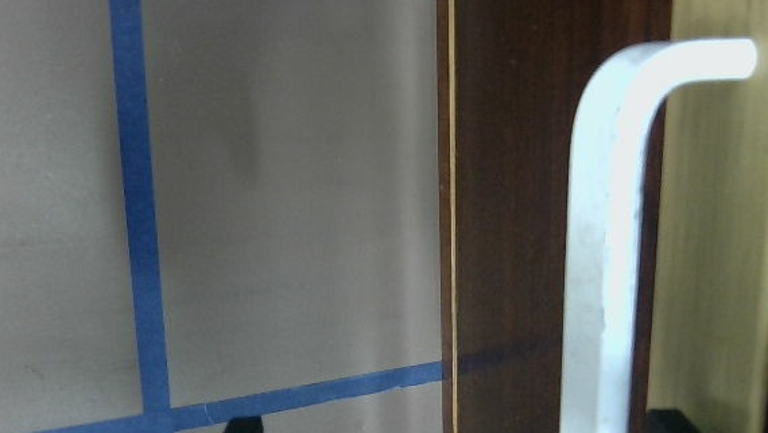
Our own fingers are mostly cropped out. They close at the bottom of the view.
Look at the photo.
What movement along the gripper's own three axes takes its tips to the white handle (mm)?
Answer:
The white handle is 26mm right, 81mm up and 43mm back.
